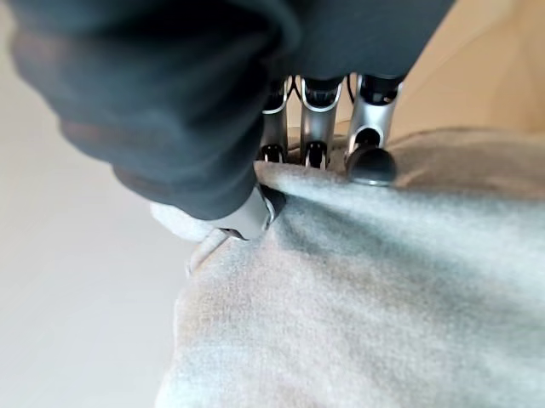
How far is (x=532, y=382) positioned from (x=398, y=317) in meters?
0.051

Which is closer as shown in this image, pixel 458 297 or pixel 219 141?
pixel 219 141

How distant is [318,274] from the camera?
0.361 ft

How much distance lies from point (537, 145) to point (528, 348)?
3.22 inches

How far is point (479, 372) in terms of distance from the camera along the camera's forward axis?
10.2 cm

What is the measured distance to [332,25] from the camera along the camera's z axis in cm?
6.4

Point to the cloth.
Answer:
(383, 290)

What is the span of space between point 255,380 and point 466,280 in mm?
97

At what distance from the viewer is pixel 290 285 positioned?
11.1cm

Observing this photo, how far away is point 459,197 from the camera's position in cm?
11.1

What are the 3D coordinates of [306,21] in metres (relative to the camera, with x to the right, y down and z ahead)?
(0.010, -0.044, 0.061)

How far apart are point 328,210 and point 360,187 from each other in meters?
0.017

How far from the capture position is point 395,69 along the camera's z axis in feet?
0.288

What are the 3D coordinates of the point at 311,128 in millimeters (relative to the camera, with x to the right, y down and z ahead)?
(27, -47, 141)

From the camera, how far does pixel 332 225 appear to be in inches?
4.60

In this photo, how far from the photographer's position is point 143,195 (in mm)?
74

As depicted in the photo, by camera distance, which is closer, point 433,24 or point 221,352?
point 433,24
